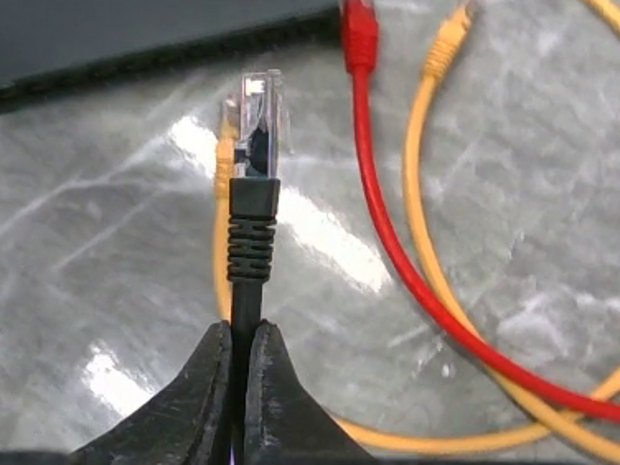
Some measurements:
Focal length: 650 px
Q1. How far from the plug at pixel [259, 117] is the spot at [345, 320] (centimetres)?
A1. I'd say 13.2 cm.

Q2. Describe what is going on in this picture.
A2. A dark gripper is holding a cable upright near its connector, above a grey marbled surface with shiny reflections. Other cables lie curved across the surface behind it. A dark object with a straight edge sits at the top left.

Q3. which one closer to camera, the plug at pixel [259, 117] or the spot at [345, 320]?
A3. That would be the plug at pixel [259, 117].

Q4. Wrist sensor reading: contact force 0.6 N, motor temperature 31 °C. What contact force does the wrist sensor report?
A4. 0.6 N

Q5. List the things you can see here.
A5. A black cable in a gripper, a red cable, yellow-orange cabling, a dark object at the top left and a grey marbled surface.

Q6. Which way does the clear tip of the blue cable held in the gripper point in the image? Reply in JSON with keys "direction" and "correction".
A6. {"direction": "up", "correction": "The cable held in the gripper is black, not blue."}

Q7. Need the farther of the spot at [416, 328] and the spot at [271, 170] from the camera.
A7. The spot at [416, 328] is further.

